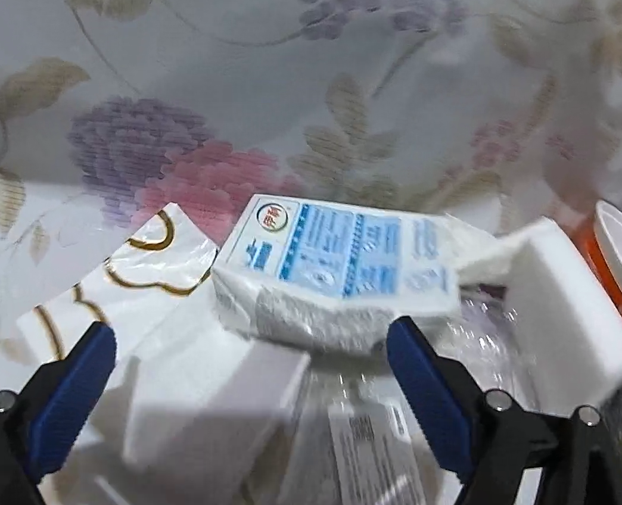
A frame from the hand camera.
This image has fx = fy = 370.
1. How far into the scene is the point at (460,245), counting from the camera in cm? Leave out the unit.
22.8
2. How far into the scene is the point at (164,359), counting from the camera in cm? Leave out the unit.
15.2
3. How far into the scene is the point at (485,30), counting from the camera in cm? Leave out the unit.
13.1
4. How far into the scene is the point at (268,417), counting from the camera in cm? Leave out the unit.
14.0
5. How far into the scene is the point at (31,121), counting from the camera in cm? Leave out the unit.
13.8
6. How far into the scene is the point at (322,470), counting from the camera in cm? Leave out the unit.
13.9
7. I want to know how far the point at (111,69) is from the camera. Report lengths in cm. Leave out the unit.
12.8
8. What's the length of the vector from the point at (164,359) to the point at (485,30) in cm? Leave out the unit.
21.0
